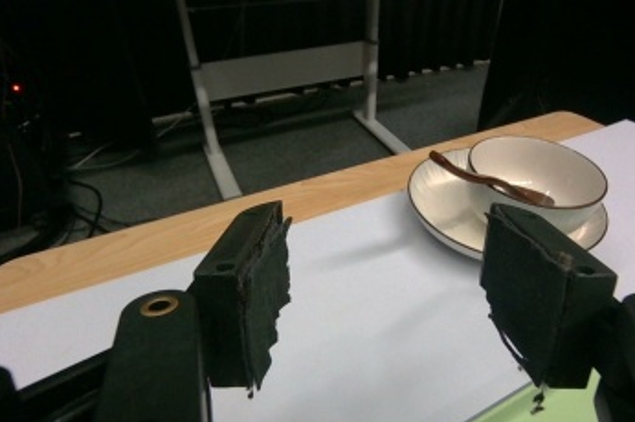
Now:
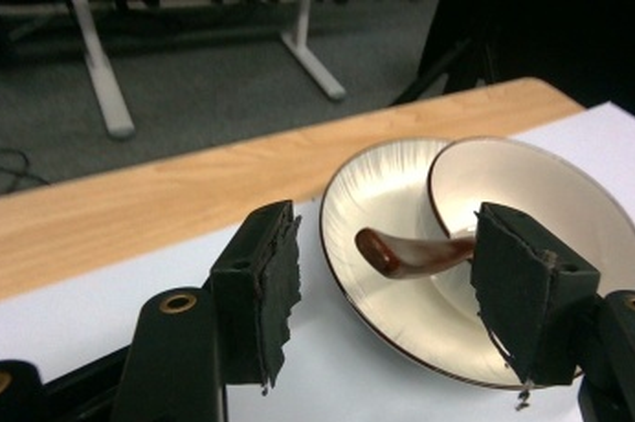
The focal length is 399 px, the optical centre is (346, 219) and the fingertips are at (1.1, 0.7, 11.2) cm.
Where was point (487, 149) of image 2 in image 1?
[508, 143]
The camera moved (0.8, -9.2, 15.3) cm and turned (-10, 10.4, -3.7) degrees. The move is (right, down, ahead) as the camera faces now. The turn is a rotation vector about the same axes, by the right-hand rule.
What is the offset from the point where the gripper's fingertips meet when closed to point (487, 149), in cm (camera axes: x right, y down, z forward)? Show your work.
Match in image 1: (508, 143)
Lens distortion: small
Without the rotation = (508, 143) rotated by (10, -10.4, 3.7) degrees = (441, 83)
Shift in y = 83 - 149 = -66 px
Pixels from centre = 83 - 219 = -136 px
Depth = (focal length * move down - pixels from centre * move ahead) / shift = (399 * (-9.2) - (-136) * 15.3) / (-66) = (-3670.8 - (-2080.8)) / (-66) = -1590 / (-66) = 24.1 cm
Right of the camera = (x - centre x) * depth / focal length = (487 - 346) * 24.1 / 399 = 8.5 cm
Down from the camera = (y - centre y) * depth / focal length = (149 - 219) * 24.1 / 399 = -4.2 cm
From the fingertips = (right, down, depth) - fingertips = (8.5, -4.2, 24.1) - (1.1, 0.7, 11.2) = (7.4, -4.9, 12.9) cm
If I closed now, would that point be between the fingertips? no
